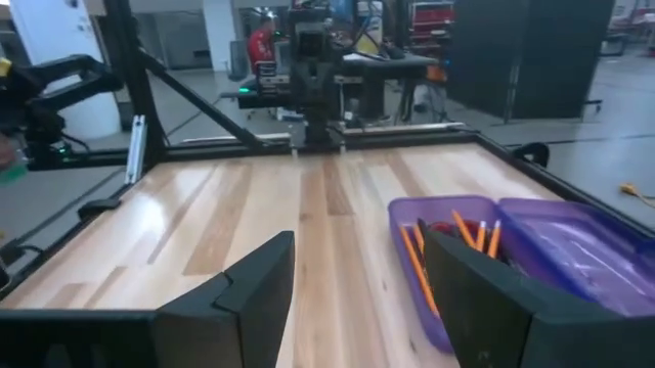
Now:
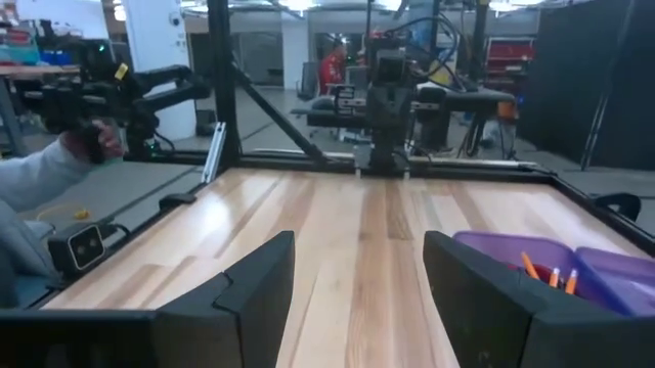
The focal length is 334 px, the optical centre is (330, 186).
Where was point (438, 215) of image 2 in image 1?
[376, 185]
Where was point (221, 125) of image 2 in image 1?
[140, 118]
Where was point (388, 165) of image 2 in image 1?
[324, 141]
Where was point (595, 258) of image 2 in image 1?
[515, 206]
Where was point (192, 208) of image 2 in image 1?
[119, 212]
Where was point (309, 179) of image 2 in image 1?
[244, 165]
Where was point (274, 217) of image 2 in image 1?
[211, 209]
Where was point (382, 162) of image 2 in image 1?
[317, 138]
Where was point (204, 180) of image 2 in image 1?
[128, 181]
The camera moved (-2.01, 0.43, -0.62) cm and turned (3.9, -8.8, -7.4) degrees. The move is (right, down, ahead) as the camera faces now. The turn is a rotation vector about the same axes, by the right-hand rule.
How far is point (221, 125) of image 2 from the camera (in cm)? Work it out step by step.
In image 1: (140, 118)
Lens distortion: small
With the camera's turn undone = (140, 118) rotated by (-3.9, 8.8, 7.4) degrees = (213, 126)
Disparity in x = 213 - 221 = -8 px, too small to triangulate
Estimated depth ≈ 73.7 cm
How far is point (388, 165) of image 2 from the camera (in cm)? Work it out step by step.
In image 1: (324, 141)
Lens distortion: small
With the camera's turn undone = (324, 141) rotated by (-3.9, 8.8, 7.4) degrees = (380, 167)
Disparity in x = 380 - 388 = -8 px, too small to triangulate
Estimated depth ≈ 73.9 cm
